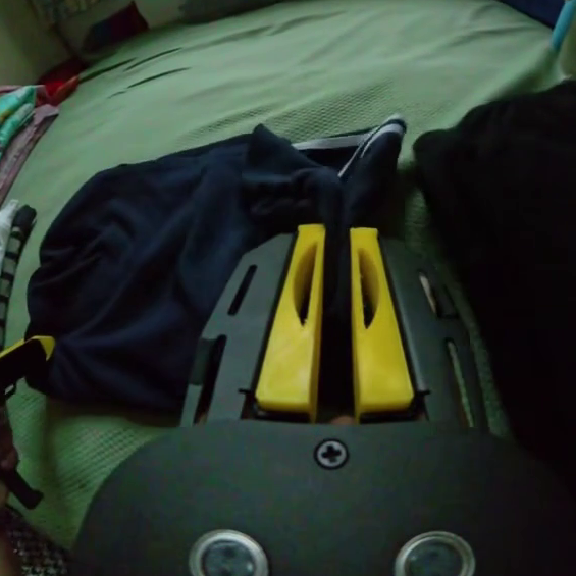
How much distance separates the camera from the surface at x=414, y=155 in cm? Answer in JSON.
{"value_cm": 20}

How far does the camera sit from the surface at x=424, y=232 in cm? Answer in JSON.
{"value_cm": 23}

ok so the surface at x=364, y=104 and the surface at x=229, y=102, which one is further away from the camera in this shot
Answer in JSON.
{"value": "surface at x=229, y=102"}

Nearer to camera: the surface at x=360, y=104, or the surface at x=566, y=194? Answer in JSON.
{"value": "surface at x=566, y=194"}

